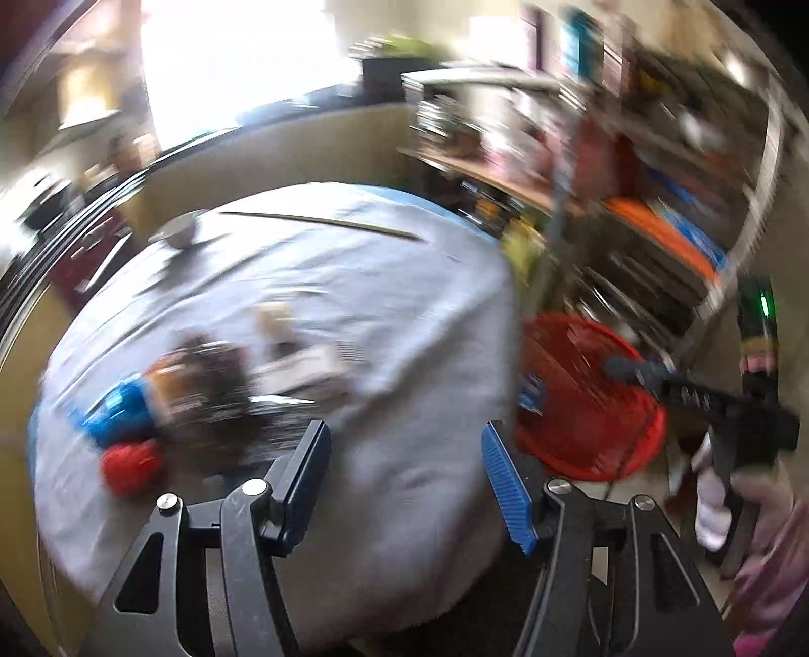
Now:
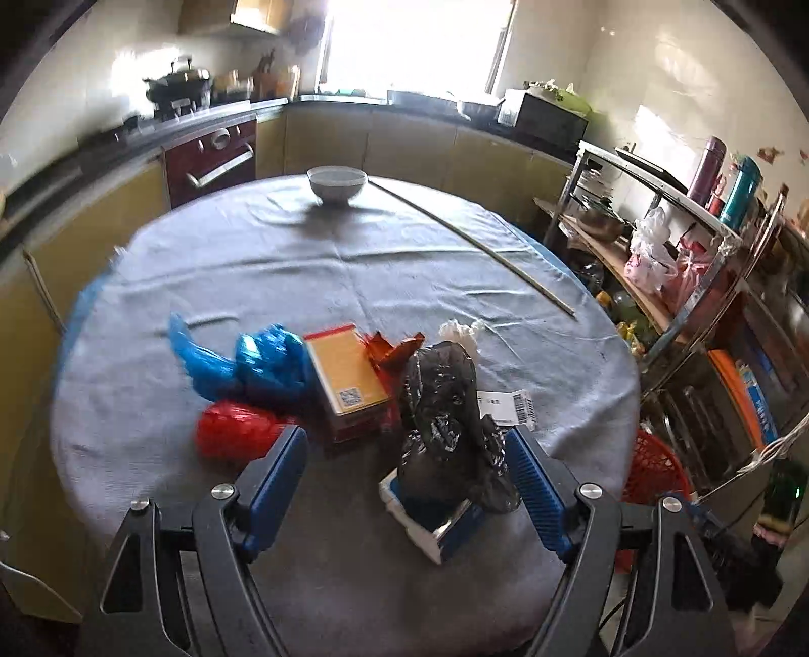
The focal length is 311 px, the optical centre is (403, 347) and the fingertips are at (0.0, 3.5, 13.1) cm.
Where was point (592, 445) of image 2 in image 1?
[451, 357]
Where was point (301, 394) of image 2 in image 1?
[148, 419]
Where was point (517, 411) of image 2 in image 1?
[340, 357]
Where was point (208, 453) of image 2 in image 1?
[116, 493]
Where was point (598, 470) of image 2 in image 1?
[462, 381]
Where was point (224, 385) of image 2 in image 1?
[105, 438]
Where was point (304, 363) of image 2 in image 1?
[146, 394]
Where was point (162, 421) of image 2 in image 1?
[94, 487]
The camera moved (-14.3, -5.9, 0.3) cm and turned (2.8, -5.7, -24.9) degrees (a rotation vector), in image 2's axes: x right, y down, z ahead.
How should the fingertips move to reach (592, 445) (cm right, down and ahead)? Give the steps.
Match in image 1: (451, 357)
Lens distortion: too large to triangulate
Estimated depth ≈ 27.5 cm
Right of the camera ≈ 20.0 cm
Down from the camera ≈ 10.4 cm
From the fingertips = (right, down, depth) − fingertips = (20.0, 10.4, 27.5) − (0.0, 3.5, 13.1) = (20.0, 6.9, 14.4) cm
Between the fingers? no
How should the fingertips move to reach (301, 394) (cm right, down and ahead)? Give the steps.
Match in image 1: (148, 419)
Lens distortion: too large to triangulate
Estimated depth ≈ 22.6 cm
Right of the camera ≈ -7.8 cm
Down from the camera ≈ 3.6 cm
From the fingertips = (right, down, depth) − fingertips = (-7.8, 3.6, 22.6) − (0.0, 3.5, 13.1) = (-7.8, 0.1, 9.5) cm
Between the fingers? no
